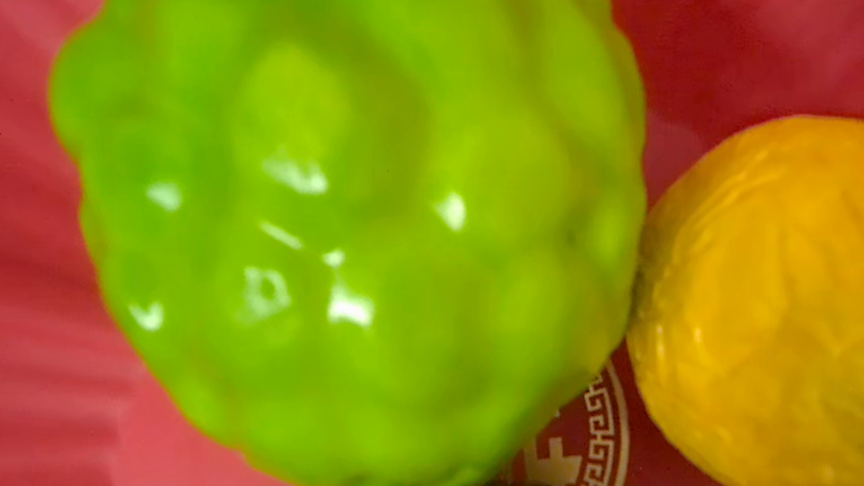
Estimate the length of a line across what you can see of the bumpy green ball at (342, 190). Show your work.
True size ≈ 5.4 cm
Opposite edges: (129, 337), (609, 8)
Apparent size = √((609 - 129)² + (337 - 8)²) = 582 px
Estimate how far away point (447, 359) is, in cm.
5.1
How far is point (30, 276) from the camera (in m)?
0.11
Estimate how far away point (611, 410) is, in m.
0.11
